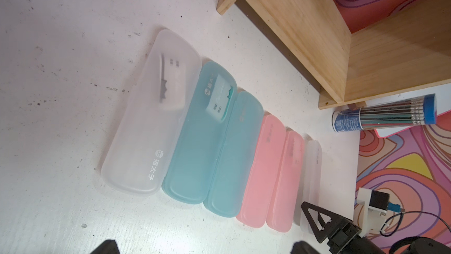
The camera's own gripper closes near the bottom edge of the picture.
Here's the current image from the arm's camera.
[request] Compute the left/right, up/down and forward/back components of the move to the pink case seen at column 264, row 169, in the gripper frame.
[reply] 116 mm to the right, then 108 mm down, then 250 mm forward
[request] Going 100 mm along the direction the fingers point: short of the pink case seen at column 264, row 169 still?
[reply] yes
